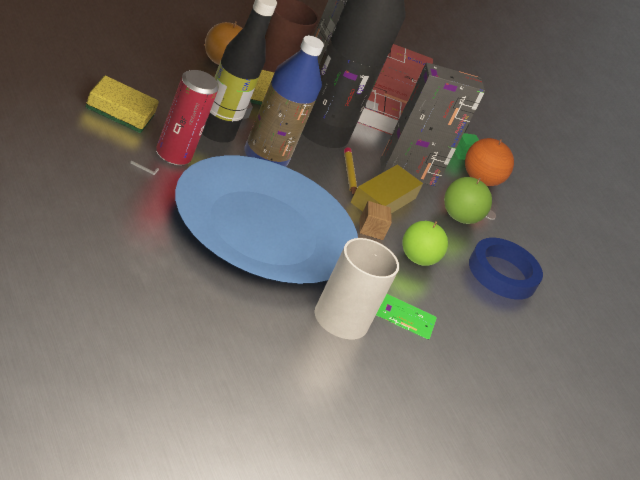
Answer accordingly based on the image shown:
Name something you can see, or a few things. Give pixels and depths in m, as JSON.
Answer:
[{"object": "block", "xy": [375, 220], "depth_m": 2.123}, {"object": "box", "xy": [433, 122], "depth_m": 2.230}]

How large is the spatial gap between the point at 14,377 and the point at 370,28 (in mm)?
781

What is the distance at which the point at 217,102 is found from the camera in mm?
2153

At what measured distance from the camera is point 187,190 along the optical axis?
80.32 inches

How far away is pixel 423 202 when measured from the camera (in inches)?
89.00

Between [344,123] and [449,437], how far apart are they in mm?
590

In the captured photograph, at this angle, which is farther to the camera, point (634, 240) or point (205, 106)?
point (634, 240)

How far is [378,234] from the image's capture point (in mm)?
2138

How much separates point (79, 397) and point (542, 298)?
0.773m

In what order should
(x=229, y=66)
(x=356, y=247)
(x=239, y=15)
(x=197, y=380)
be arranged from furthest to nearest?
(x=239, y=15), (x=229, y=66), (x=356, y=247), (x=197, y=380)

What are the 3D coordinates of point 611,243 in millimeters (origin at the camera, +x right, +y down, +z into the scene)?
(462, 6, 2363)

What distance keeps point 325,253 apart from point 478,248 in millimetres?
252

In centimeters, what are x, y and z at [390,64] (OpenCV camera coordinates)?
(11.8, -29.3, 249.0)

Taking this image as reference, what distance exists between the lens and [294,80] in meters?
2.098

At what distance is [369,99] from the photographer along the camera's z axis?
2.378m

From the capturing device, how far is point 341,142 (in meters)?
2.288

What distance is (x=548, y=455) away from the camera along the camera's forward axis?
1911 mm

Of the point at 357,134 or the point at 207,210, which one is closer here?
the point at 207,210
